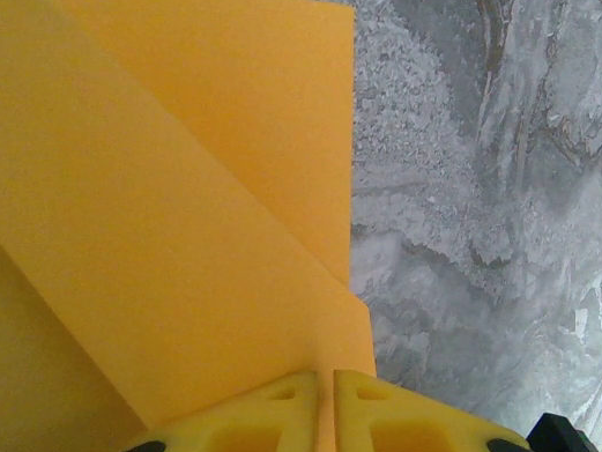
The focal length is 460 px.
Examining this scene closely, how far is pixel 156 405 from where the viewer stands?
0.069 meters

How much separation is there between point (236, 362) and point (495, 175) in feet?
0.407

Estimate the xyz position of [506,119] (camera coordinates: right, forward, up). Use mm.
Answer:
(74, 159, 38)

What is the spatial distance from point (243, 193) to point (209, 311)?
0.064ft

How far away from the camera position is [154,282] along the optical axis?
0.067 meters

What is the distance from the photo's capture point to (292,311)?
0.271 feet

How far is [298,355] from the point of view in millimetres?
85

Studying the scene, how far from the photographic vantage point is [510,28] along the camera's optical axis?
0.148 m

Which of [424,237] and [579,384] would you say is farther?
[579,384]

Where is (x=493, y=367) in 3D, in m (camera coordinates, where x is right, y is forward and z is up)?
(0.084, 0.194, -0.062)

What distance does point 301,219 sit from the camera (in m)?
0.089

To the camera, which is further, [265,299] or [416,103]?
[416,103]

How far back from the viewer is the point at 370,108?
0.108 meters

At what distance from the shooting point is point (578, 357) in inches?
11.67

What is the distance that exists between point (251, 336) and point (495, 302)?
137 millimetres

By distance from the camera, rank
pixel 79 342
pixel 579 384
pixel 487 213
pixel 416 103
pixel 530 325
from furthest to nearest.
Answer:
pixel 579 384
pixel 530 325
pixel 487 213
pixel 416 103
pixel 79 342

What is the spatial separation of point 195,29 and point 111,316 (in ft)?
0.147

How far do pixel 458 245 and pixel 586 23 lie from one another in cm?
12.9

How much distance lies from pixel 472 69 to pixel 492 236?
6.4 cm

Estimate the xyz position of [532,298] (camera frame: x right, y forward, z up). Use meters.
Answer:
(0.110, 0.212, -0.035)

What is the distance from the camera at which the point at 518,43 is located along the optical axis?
0.506 ft

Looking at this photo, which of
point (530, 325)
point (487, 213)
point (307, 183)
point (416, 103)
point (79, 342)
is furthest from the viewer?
point (530, 325)

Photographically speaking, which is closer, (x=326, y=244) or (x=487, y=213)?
(x=326, y=244)
